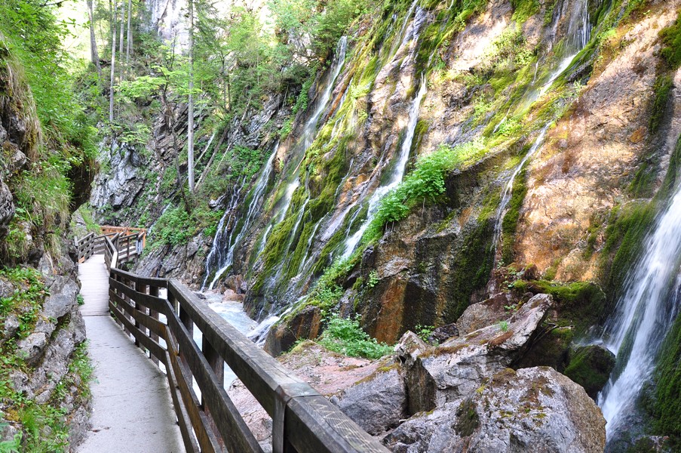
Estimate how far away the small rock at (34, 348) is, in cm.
374.1
